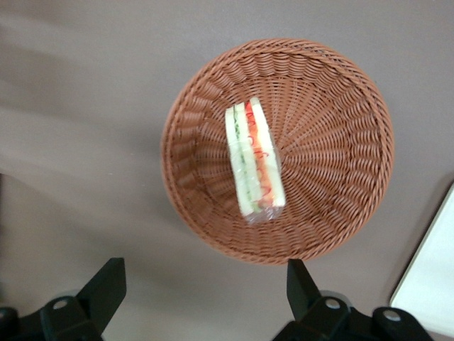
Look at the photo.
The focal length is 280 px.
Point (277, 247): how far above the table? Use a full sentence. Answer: Relative to the table, the height of point (277, 247) is 42mm.
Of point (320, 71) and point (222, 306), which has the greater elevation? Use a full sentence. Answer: The one that's higher is point (320, 71).
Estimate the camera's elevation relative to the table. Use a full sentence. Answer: The camera is 400mm above the table.
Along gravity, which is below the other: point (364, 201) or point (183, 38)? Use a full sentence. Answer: Of point (364, 201) and point (183, 38), point (183, 38) is lower.
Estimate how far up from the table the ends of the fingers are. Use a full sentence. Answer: To bring its tips level with the table, the hand must descend 256mm.
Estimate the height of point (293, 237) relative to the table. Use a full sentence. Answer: Relative to the table, the height of point (293, 237) is 31mm.
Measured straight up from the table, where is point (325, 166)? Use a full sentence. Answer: Point (325, 166) is 16mm above the table.
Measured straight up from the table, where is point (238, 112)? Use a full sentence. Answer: Relative to the table, the height of point (238, 112) is 47mm.
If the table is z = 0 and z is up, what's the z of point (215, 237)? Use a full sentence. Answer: Measured up from the table, point (215, 237) is at 50mm.
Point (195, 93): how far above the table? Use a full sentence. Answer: Measured up from the table, point (195, 93) is at 50mm.
